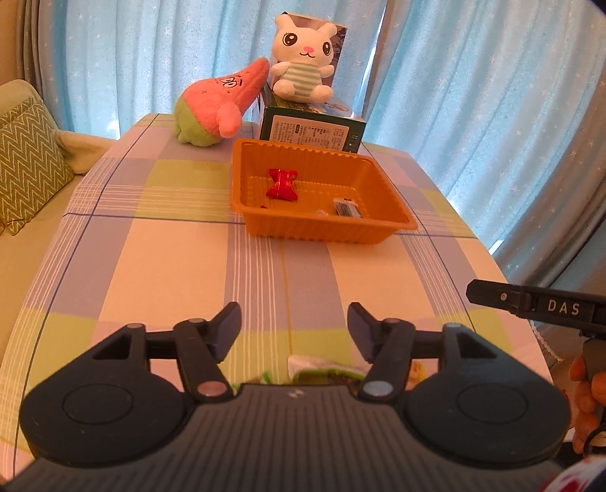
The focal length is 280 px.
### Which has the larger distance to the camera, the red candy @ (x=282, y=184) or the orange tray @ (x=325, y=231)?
the red candy

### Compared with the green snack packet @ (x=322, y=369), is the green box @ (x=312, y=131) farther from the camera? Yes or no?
yes

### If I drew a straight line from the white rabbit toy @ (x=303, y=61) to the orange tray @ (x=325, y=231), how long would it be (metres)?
about 0.324m

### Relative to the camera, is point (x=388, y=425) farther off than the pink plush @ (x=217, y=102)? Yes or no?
no

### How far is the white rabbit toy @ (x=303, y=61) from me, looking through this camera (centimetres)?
about 44.8cm

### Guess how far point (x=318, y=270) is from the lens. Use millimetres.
about 386mm

